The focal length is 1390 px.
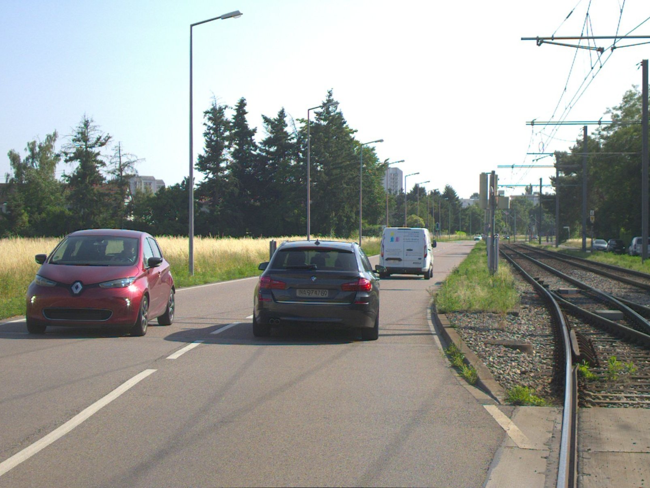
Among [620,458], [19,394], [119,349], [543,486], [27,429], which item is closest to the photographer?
[543,486]

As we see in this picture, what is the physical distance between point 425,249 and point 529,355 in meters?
33.7

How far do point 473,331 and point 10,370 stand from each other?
9538 millimetres

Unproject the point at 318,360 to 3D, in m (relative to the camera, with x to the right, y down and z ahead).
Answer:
(-0.08, 1.41, 17.00)

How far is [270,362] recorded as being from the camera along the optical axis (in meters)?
16.6

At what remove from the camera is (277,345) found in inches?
765

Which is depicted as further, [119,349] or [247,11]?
[247,11]

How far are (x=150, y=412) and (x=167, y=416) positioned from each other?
200 mm

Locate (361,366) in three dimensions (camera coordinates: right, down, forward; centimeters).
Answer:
(44, 144, 1655)

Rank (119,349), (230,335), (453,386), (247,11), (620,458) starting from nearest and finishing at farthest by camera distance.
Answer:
1. (620,458)
2. (453,386)
3. (119,349)
4. (230,335)
5. (247,11)

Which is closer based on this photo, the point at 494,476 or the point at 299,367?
the point at 494,476

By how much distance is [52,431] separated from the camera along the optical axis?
10423 millimetres

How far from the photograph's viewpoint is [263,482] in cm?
841

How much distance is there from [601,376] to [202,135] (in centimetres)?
3002

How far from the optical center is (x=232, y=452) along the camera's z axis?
9413 mm

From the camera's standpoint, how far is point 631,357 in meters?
20.0

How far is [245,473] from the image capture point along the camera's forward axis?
28.4ft

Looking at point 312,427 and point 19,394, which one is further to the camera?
point 19,394

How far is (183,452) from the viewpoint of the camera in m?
9.55

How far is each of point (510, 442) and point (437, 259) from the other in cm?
4230

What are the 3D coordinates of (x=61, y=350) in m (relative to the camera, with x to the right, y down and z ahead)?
(-3.25, 1.31, 17.15)

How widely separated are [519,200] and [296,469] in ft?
118

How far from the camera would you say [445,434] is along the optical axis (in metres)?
10.7
